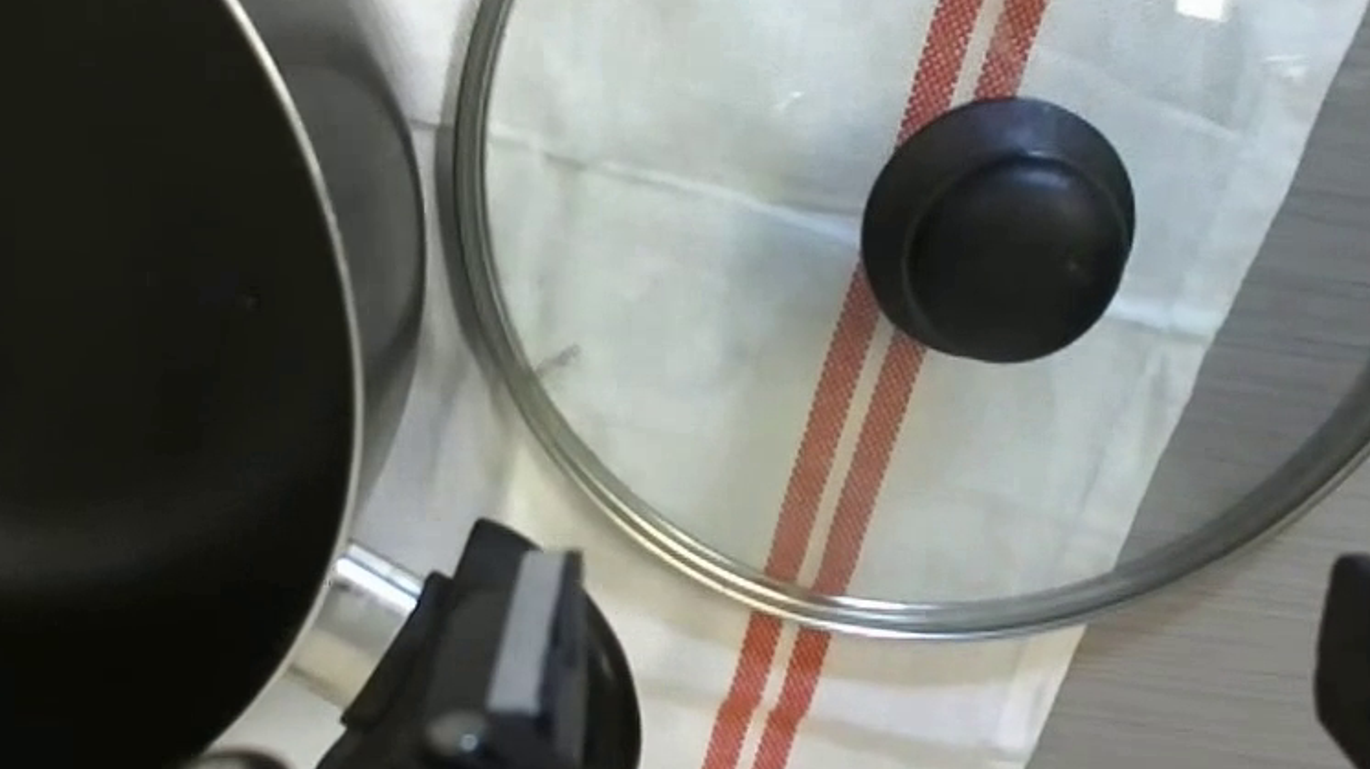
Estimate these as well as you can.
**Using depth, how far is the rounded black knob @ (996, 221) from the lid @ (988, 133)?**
Estimated: 0.8 inches.

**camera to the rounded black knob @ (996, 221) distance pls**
Roughly 10.9 inches from the viewpoint.

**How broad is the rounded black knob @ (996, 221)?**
Roughly 2.2 inches.

